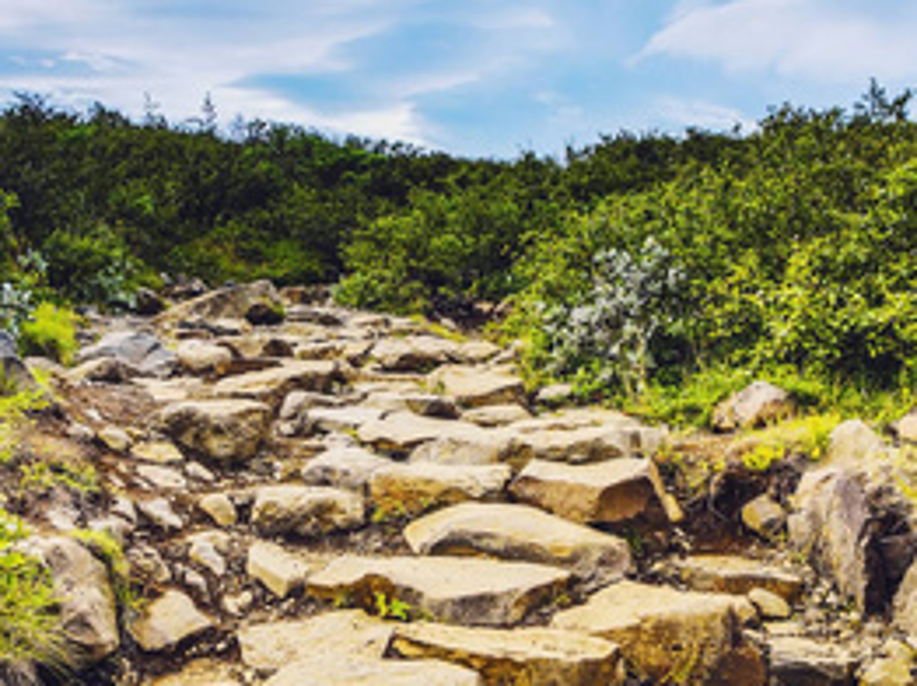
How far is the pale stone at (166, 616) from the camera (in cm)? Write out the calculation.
Endpoints: (135, 644), (196, 603)
Actual size ≈ 31.4 cm
Size in the image = sqrt((196 - 135)^2 + (644 - 603)^2) = 73 px
Focal length ≈ 920 px
Depth = focal length * actual size / size in the image = 920 * 31.4 / 73 = 395.7 cm
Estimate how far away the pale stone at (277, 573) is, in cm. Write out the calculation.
Endpoints: (246, 553), (303, 584)
Actual size ≈ 32.4 cm
Size in the image = sqrt((303 - 246)^2 + (584 - 553)^2) = 65 px
Depth = focal length * actual size / size in the image = 920 * 32.4 / 65 = 458.6 cm
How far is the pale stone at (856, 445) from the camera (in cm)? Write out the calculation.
Endpoints: (826, 448), (889, 448)
Actual size ≈ 36.5 cm
Size in the image = 889 - 826 = 63 px
Depth = focal length * actual size / size in the image = 920 * 36.5 / 63 = 533.0 cm
